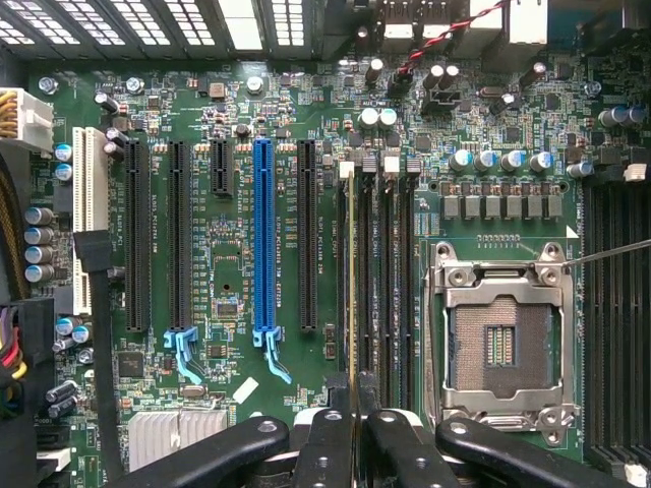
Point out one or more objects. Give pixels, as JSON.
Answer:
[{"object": "ram", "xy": [353, 276]}]

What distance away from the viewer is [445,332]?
199mm

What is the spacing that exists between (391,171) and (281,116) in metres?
0.063

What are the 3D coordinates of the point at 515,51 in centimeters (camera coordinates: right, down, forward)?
(8.7, -9.1, 18.1)

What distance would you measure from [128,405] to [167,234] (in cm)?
8.6

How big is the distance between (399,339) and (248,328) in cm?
7.5

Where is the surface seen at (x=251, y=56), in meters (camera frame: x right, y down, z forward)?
(-0.036, -0.095, 0.197)

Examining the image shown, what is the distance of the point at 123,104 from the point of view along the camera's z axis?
19.6cm

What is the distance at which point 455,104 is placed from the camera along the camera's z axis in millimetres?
191

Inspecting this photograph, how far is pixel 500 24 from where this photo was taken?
0.574 ft

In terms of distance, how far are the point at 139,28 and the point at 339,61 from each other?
0.092 metres

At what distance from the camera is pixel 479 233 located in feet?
0.661

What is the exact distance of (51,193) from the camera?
19.5 cm

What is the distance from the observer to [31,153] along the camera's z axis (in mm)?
195

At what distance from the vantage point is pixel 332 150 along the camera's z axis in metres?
0.200
